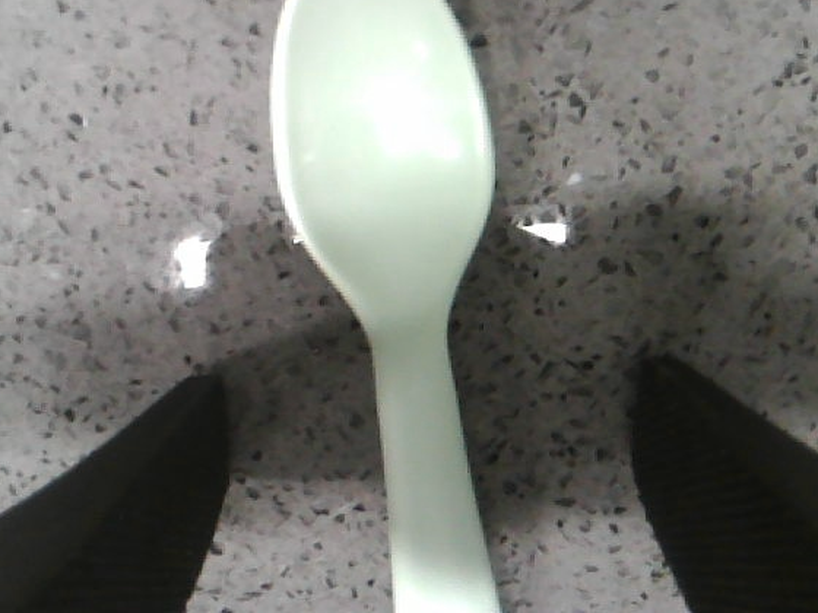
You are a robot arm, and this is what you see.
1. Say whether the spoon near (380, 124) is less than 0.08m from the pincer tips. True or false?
True.
